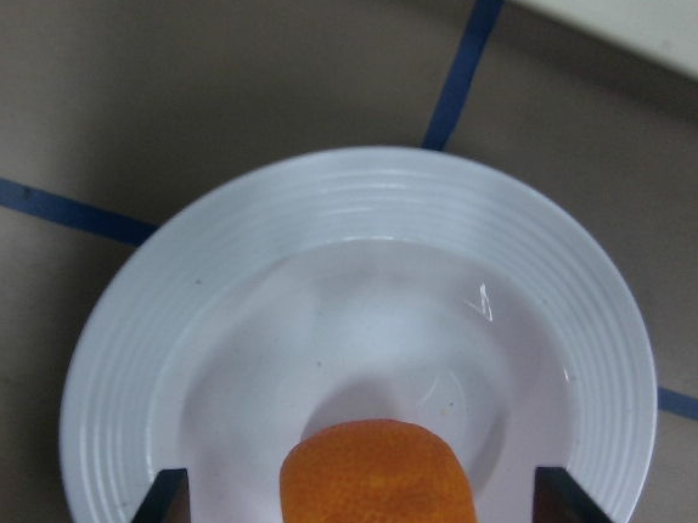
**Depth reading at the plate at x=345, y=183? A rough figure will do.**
19cm

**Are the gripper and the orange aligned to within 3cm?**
Yep

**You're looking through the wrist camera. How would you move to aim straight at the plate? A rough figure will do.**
0cm left and 9cm up

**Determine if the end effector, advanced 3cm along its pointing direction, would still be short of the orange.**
Nope

